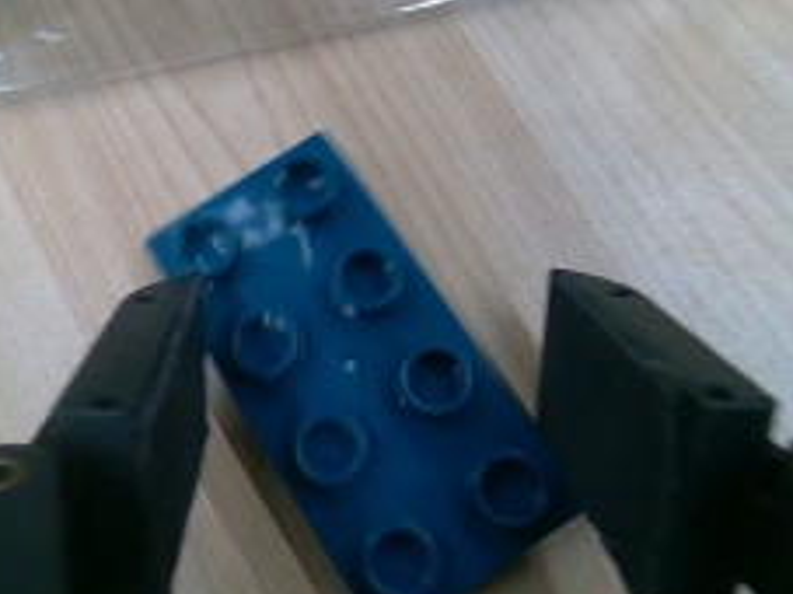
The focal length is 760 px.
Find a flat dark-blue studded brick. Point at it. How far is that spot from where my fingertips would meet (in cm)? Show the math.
Where the fingertips would meet: pixel (369, 320), depth ≈ 11.2 cm
Flat dark-blue studded brick: pixel (358, 400), depth ≈ 10.5 cm
Forward = object depth − fingertip depth = 10.5 − 11.2 = -0.7 cm
Right of the fingertips ≈ -0.2 cm
Down from the fingertips ≈ 1.1 cm
Distance = √(forward² + right² + down²) = √((-0.7)² + (-0.2)² + 1.1²) = 1.3 cm
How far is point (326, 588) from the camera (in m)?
0.104
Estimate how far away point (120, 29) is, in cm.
13.0
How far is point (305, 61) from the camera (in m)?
0.126
